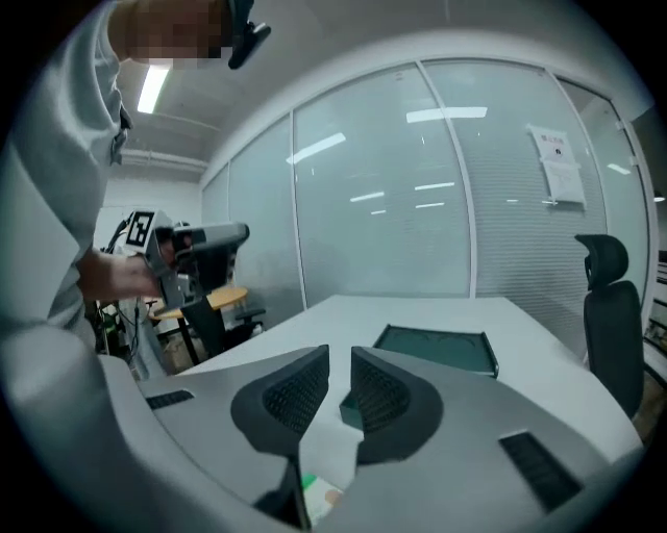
camera range to the surface at 313,210 (mm): 1095
farther one between the surface at 198,323 and the surface at 437,186: surface at 437,186
the surface at 286,301 depth estimate (mm): 1366
sensor-to-surface at 210,319 distance (mm): 767
front-most of the surface at 383,240, the surface at 394,333: surface at 394,333
distance from the surface at 198,323 to the surface at 394,333 (mm): 830
